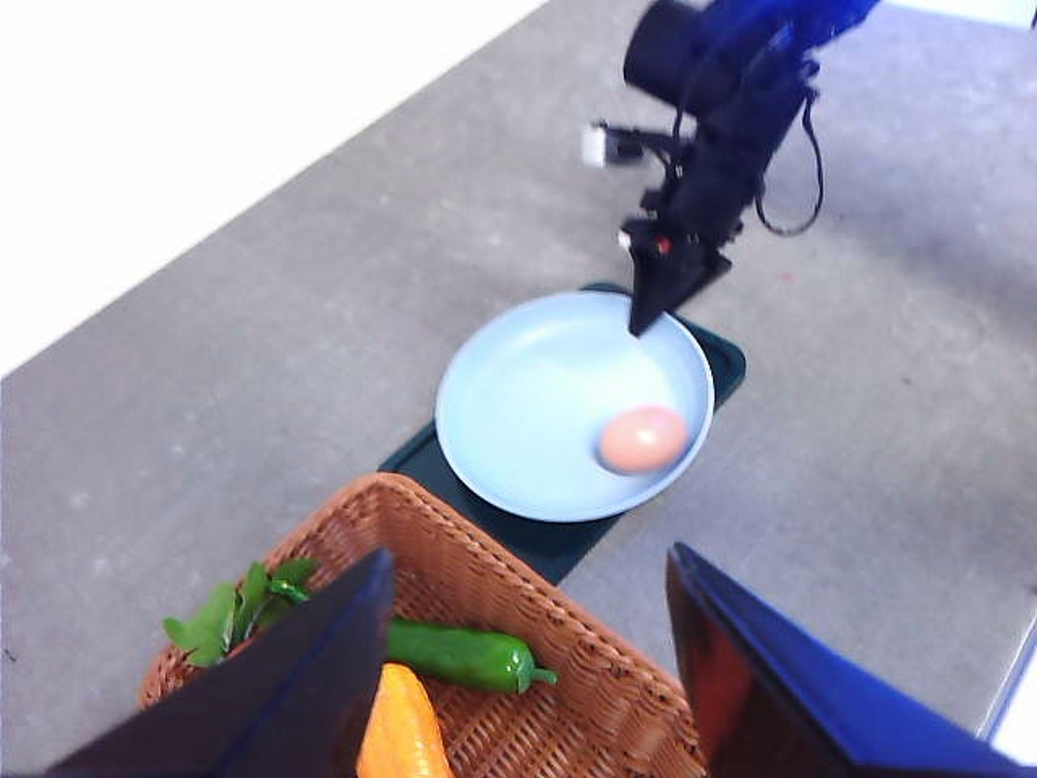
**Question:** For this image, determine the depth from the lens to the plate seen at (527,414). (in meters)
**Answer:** 0.579 meters.

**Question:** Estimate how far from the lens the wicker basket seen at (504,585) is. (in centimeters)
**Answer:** 42.9 centimeters.

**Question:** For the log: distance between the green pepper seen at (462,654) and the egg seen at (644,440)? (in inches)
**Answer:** 7.4 inches.

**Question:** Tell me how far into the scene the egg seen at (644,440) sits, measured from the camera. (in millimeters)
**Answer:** 514 millimeters.

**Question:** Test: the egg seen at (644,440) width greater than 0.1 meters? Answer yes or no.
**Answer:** No.

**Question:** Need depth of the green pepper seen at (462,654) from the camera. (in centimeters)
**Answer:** 42.2 centimeters.

